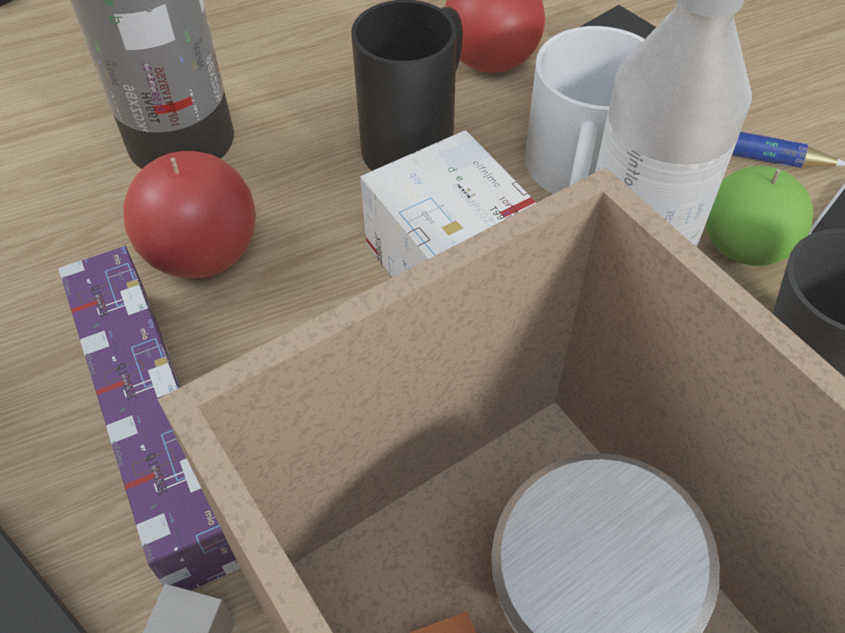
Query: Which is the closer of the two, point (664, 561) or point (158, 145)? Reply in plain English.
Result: The nearer to the camera, of point (664, 561) and point (158, 145), is point (664, 561).
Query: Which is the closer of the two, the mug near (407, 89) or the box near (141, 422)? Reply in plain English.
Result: The nearer to the camera, of the mug near (407, 89) and the box near (141, 422), is the box.
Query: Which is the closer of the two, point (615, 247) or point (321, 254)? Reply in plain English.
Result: The nearer to the camera, of point (615, 247) and point (321, 254), is point (615, 247).
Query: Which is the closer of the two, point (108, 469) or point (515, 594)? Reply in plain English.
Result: The nearer to the camera, of point (108, 469) and point (515, 594), is point (515, 594).
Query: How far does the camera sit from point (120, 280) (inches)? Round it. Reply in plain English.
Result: The camera's distance to point (120, 280) comes out to 19 inches.
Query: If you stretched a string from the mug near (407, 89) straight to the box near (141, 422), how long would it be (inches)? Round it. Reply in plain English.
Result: The Euclidean distance from the mug near (407, 89) to the box near (141, 422) measures 10 inches.
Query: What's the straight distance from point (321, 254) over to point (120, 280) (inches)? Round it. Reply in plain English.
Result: In the real scene, point (321, 254) and point (120, 280) are separated by 5 inches, point to point.
